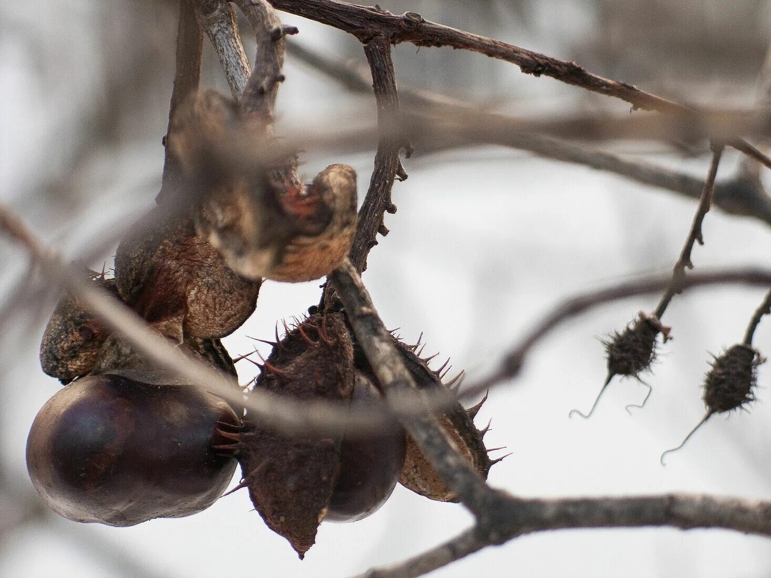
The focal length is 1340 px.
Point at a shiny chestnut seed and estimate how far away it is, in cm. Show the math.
Pixel: (129, 451)
Opposite edges: (27, 452), (234, 458)
Size in the image = sqrt((234 - 27)^2 + (458 - 452)^2) = 207 px
Physical size ≈ 3.6 cm
Distance from the camera = focal length * physical size / size in the image = 1340 * 3.6 / 207 = 23.3 cm
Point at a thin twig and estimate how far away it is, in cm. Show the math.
Pixel: (404, 384)
Opposite edges: (335, 271), (478, 512)
Size in the image = sqrt((478 - 335)^2 + (512 - 271)^2) = 280 px
Physical size ≈ 4.0 cm
Distance from the camera = focal length * physical size / size in the image = 1340 * 4.0 / 280 = 19.1 cm
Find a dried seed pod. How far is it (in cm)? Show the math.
Pixel: (297, 461)
Opposite edges: (281, 535), (318, 315)
Size in the image = sqrt((318 - 281)^2 + (535 - 315)^2) = 223 px
Physical size ≈ 3.7 cm
Distance from the camera = focal length * physical size / size in the image = 1340 * 3.7 / 223 = 22.2 cm
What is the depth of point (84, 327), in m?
0.240
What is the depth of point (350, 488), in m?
0.227
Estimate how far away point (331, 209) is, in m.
0.199
